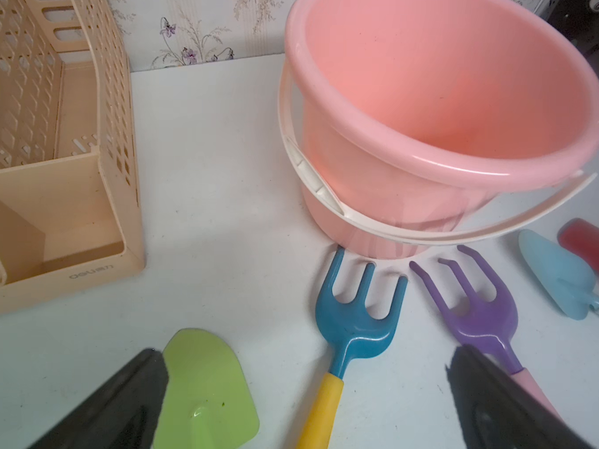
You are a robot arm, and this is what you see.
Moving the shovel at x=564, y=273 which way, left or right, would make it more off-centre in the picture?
Right
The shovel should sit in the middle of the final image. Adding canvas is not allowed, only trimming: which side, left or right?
Left
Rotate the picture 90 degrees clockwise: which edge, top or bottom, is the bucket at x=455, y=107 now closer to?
Bottom
